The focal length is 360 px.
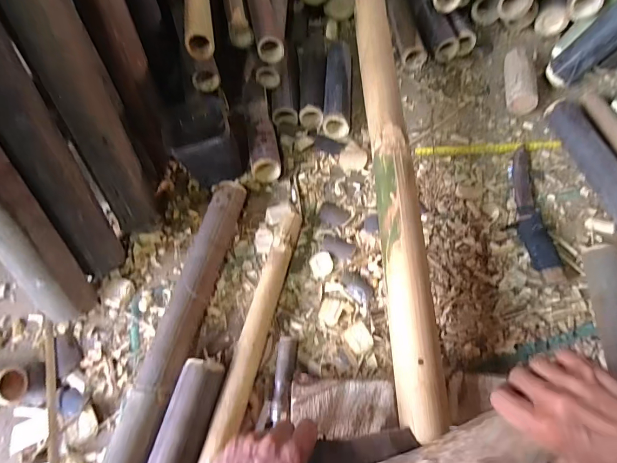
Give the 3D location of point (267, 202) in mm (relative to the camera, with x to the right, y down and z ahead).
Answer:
(-76, -56, 706)

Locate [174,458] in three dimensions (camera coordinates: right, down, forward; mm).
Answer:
(-158, 273, 451)

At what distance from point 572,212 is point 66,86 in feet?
2.70

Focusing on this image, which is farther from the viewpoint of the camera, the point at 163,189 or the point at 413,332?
the point at 163,189

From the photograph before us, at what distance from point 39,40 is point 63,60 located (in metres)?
0.03

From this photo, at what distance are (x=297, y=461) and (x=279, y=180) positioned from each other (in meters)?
0.49

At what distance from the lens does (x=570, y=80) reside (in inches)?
27.32

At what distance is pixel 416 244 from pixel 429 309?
8.9 cm

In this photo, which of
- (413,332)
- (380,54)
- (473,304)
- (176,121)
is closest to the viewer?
(413,332)

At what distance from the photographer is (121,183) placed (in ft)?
2.05

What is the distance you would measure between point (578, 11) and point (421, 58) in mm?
314

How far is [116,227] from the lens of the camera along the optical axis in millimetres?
707

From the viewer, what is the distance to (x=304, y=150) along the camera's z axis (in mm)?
743

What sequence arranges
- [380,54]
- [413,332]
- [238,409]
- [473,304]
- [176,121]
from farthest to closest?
[176,121] > [380,54] > [473,304] > [238,409] > [413,332]

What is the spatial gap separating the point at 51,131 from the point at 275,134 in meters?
0.37

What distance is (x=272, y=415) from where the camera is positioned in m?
0.49

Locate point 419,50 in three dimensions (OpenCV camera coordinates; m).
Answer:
(0.252, -0.409, 0.780)

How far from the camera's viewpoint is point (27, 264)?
0.55m

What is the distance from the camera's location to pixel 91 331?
0.62 metres

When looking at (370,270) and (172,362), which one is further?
(370,270)

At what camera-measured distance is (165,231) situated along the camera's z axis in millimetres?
697

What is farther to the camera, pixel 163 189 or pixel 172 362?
pixel 163 189

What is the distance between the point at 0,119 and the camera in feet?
1.65
